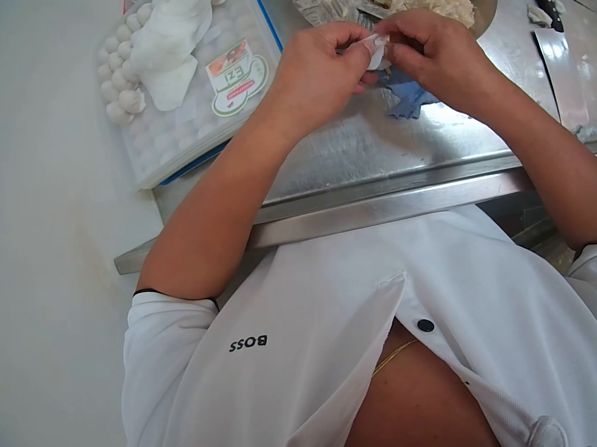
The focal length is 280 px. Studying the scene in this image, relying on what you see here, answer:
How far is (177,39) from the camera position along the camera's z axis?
0.955 ft

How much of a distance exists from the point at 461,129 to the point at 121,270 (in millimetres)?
586

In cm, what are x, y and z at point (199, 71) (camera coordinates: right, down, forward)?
(-14.7, -21.4, 33.1)

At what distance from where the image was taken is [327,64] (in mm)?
183

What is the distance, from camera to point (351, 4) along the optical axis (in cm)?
31.7

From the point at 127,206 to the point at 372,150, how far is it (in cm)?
40.4

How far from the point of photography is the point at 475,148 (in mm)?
355

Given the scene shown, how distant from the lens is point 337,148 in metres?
0.405

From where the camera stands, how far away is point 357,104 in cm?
37.8

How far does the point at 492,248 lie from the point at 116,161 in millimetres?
517

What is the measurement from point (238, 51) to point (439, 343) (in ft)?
1.260

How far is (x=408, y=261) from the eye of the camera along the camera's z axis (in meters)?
0.200

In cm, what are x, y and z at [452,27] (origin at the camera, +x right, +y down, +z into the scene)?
(11.5, -15.5, 14.8)

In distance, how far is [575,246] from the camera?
0.573 ft

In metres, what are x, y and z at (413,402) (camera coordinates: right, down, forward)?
(0.062, 0.103, 0.122)

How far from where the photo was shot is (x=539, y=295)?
0.138 m

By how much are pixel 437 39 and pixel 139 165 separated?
439mm
